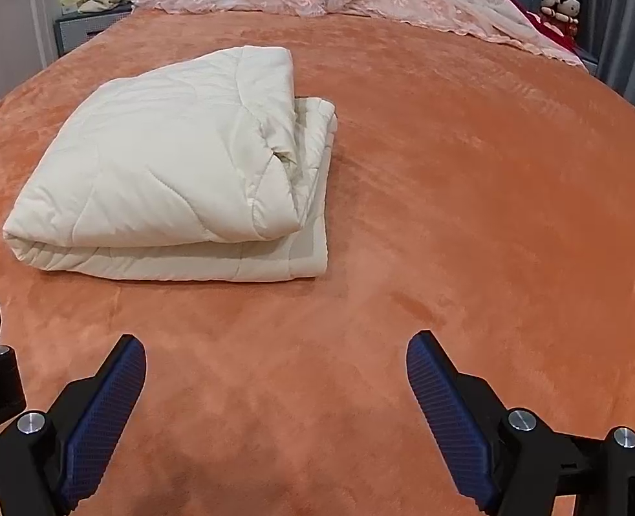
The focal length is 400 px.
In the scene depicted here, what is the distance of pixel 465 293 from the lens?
325 millimetres

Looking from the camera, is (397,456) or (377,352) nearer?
(397,456)

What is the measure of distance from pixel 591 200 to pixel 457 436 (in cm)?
53.1

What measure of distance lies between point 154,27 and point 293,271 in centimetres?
103.5

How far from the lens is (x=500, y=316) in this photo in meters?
0.308

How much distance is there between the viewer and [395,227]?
1.245ft

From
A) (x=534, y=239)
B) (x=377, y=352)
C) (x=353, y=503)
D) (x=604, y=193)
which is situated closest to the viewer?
(x=353, y=503)

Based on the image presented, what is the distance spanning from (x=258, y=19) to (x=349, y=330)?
43.42 inches

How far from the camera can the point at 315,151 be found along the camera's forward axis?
319 mm

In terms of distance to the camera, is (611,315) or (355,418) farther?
(611,315)

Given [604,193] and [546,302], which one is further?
[604,193]

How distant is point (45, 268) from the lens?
0.275 m

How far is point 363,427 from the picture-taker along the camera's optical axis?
0.235 meters

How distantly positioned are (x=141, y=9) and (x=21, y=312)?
141.1 cm

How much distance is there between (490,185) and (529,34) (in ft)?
3.934

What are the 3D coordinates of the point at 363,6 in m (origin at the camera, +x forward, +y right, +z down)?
(1.163, 0.175, -0.849)

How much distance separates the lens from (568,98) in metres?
0.814

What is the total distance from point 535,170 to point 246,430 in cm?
50.4

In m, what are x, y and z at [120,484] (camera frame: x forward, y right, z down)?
(0.186, -0.110, 0.135)

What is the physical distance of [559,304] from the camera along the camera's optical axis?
1.055 feet

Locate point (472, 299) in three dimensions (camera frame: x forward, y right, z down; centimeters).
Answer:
(32.0, 13.1, 3.5)

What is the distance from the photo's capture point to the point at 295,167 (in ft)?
0.934

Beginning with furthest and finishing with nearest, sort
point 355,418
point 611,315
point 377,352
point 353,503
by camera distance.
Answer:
1. point 611,315
2. point 377,352
3. point 355,418
4. point 353,503
